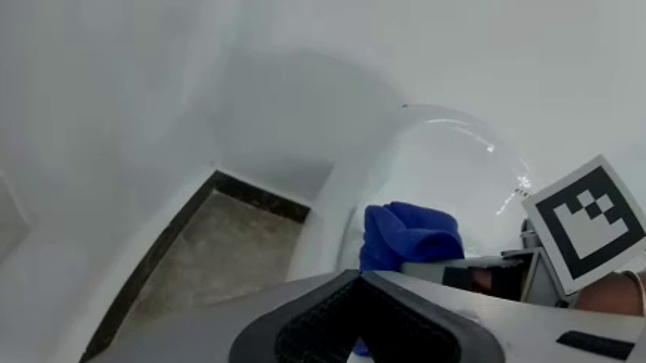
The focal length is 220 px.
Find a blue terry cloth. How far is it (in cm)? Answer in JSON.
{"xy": [402, 234], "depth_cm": 18.4}
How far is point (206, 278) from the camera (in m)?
0.511
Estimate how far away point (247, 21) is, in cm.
48.3
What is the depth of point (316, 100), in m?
0.588
